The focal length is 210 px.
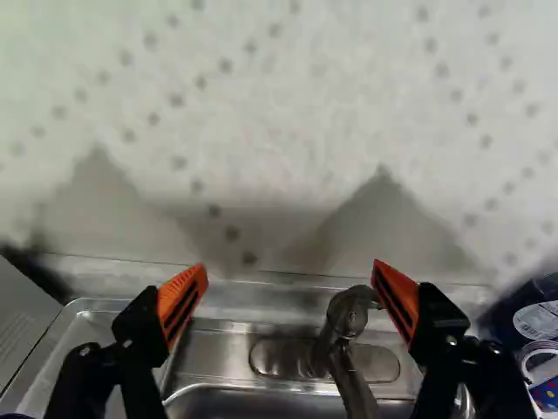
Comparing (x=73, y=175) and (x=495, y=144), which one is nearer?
(x=495, y=144)

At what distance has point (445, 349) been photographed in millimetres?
100

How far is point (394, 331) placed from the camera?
41.3 cm

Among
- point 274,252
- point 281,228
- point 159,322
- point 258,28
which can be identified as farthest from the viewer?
point 274,252

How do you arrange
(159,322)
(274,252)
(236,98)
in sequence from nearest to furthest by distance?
1. (159,322)
2. (236,98)
3. (274,252)

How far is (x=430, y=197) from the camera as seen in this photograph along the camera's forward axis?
10.49 inches

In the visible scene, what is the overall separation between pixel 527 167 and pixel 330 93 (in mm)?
246

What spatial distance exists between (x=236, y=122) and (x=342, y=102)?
0.105 metres

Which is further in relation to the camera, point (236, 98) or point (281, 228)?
point (281, 228)

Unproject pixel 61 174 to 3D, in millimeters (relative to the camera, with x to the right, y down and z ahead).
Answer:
(-294, -57, 264)

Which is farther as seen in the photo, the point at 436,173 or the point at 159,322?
the point at 436,173

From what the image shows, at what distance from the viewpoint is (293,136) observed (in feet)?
0.723

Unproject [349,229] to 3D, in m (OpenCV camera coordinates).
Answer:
(0.090, 0.016, 0.308)

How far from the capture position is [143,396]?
0.083m

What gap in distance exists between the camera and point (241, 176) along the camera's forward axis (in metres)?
0.256

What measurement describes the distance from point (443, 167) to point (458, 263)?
0.208m

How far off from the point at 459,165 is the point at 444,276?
0.236 m

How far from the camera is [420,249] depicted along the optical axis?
0.332 meters

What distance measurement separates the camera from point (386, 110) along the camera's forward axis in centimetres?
20.0

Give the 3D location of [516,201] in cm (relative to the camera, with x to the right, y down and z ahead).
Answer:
(29.6, -2.2, 26.5)

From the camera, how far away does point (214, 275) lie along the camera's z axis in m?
0.375

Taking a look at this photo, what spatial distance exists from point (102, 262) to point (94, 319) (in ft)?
0.387

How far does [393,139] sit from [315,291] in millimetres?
272
